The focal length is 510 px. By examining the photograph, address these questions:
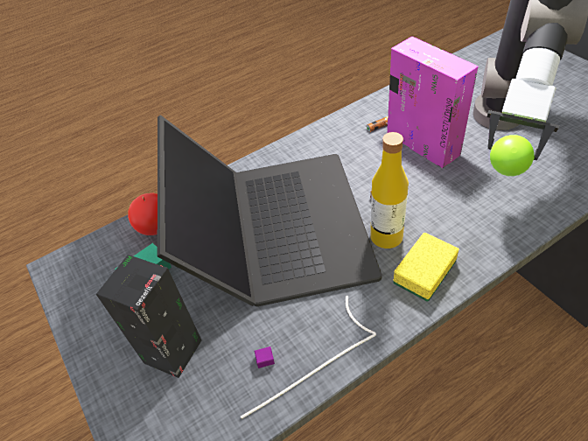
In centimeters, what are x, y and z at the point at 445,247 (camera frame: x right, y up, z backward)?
(26.0, -4.6, -87.1)

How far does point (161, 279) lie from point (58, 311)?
0.335 meters

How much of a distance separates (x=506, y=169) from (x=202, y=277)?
519mm

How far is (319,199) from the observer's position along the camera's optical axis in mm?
1005

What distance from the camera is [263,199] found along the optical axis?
3.341ft

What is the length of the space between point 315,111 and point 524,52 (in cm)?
179.4

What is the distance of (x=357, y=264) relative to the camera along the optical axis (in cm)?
89.4

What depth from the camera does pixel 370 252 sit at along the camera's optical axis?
0.909 metres

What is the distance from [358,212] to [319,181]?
0.376 ft

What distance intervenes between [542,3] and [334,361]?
675mm

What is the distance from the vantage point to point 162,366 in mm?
787

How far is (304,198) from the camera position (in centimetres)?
101.1

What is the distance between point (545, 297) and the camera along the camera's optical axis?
5.877 ft

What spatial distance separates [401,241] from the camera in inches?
36.64

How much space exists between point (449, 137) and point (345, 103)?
67.49 inches

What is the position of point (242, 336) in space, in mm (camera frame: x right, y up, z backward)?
(-83, -189, -836)

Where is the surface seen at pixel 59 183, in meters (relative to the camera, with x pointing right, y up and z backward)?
(-1.103, 0.175, -2.440)

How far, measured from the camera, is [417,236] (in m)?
0.937

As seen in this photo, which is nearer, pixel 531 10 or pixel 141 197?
pixel 531 10
